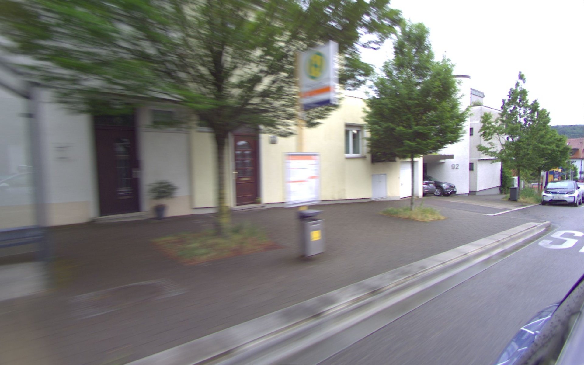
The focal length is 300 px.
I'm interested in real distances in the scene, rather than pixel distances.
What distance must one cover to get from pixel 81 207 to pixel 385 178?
13.2 meters

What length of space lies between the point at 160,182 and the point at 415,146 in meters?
7.81

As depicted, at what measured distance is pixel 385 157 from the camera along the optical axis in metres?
14.1

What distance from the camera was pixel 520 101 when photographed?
19.2 m

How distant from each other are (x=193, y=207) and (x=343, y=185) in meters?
6.94

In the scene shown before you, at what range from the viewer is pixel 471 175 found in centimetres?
2344

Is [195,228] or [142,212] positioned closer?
[195,228]

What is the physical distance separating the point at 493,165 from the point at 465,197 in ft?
33.0

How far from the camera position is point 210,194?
9.34 metres

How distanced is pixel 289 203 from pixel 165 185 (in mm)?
4300

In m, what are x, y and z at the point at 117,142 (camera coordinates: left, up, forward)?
(5.38, 1.12, 9.51)

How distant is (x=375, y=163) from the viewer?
15147mm

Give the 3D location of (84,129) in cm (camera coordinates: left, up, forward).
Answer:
(491, 116, 727)

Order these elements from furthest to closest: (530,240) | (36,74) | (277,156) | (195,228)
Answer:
(277,156) → (530,240) → (195,228) → (36,74)

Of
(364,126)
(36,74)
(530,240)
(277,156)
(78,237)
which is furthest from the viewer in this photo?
(364,126)

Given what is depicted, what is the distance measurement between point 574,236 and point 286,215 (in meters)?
8.05

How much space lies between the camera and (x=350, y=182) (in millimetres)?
13811

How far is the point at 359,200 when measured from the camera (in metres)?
14.2

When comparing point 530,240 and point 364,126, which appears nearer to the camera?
point 530,240

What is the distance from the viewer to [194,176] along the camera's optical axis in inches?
354

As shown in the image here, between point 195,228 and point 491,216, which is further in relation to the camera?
point 491,216

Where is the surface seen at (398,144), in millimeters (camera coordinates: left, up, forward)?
(-3944, 1179, 10823)

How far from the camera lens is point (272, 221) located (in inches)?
337
